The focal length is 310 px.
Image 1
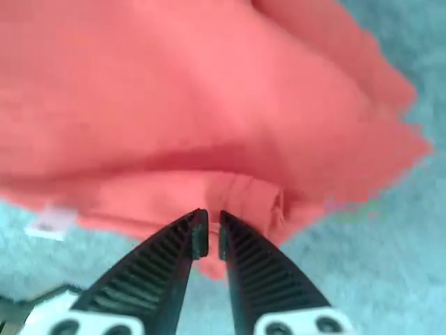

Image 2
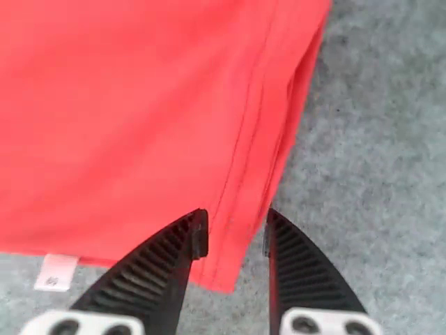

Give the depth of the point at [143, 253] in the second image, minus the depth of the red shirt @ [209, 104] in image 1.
-4.4 cm.
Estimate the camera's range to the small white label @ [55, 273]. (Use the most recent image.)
Roughly 20.0 cm.
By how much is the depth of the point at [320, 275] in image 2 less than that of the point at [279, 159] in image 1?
6.1 cm.
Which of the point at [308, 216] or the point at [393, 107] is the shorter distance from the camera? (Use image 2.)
The point at [393, 107].
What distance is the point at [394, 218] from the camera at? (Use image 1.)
Roughly 17.5 cm.
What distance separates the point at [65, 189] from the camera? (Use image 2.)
Roughly 17.2 cm.
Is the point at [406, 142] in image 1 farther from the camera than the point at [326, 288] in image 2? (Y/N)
Y.
